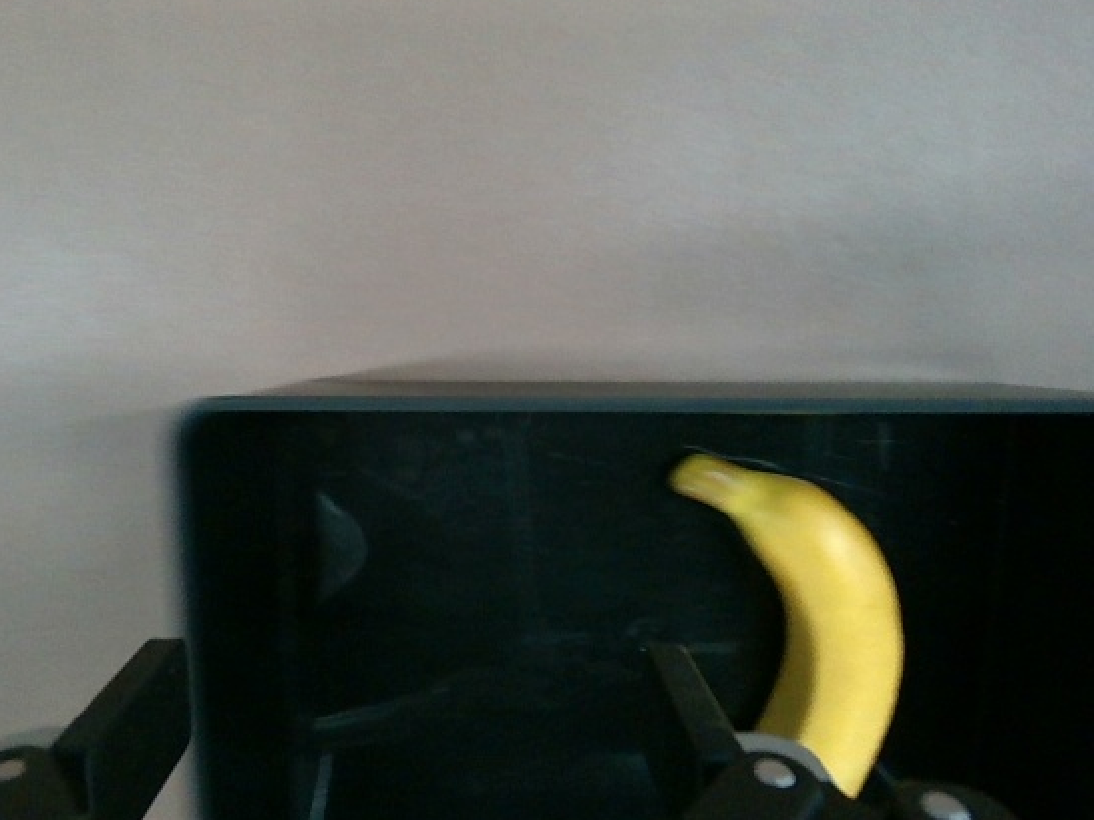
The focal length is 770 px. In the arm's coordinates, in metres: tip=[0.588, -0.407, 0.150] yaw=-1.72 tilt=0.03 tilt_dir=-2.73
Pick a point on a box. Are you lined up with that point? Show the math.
Box: pixel (432, 572)
Where the gripper would land: (432, 502)
Error right in the image ≈ -0.001 m
Error up in the image ≈ -0.029 m
Image right, in the arm's axes = (cos(yaw), sin(yaw)) = (cos(-1.72), sin(-1.72)) = (-0.149, -0.989)
Image up, in the arm's axes = (-sin(yaw), cos(yaw)) = (0.989, -0.149)
Move = error right × image right + error up × image up = -0.001 × (-0.149, -0.989) + (-0.029) × (0.989, -0.149) = (-0.029, 0.005) m
New position = tip + move = (0.588, -0.407) + (-0.029, 0.005) = (0.559, -0.402) m
Distance to move = √((-0.029)² + 0.005²) = 0.029 m
Lined up (within 0.02 m)? 0.029 ≥ 0.02, so no
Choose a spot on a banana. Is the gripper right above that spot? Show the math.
Banana: pixel (830, 703)
Where the gripper would land: (432, 502)
Error right in the image ≈ 0.149 m
Error up in the image ≈ -0.071 m
Image right, in the arm's axes = (cos(yaw), sin(yaw)) = (cos(-1.72), sin(-1.72)) = (-0.149, -0.989)
Image up, in the arm's axes = (-sin(yaw), cos(yaw)) = (0.989, -0.149)
Move = error right × image right + error up × image up = 0.149 × (-0.149, -0.989) + (-0.071) × (0.989, -0.149) = (-0.092, -0.137) m
New position = tip + move = (0.588, -0.407) + (-0.092, -0.137) = (0.496, -0.544) m
Distance to move = √((-0.092)² + (-0.137)²) = 0.165 m
Lined up (within 0.02 m)? 0.165 ≥ 0.02, so no
